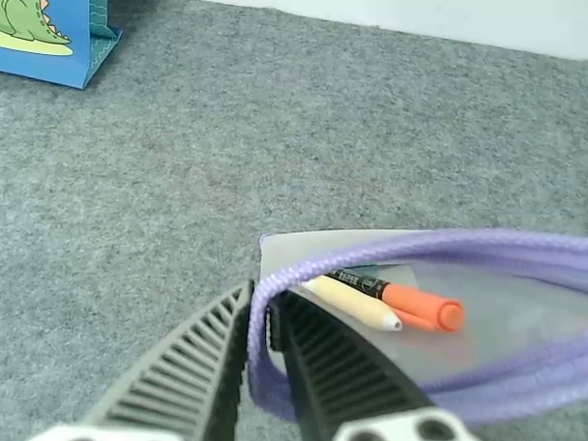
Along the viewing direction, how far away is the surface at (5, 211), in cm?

31.1 centimetres

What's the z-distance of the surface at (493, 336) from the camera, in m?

0.274 metres

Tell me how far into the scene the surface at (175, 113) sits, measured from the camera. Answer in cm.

36.6 centimetres

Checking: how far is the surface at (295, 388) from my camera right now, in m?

0.104 metres

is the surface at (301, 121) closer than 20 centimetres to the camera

no

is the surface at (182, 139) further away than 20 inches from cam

no

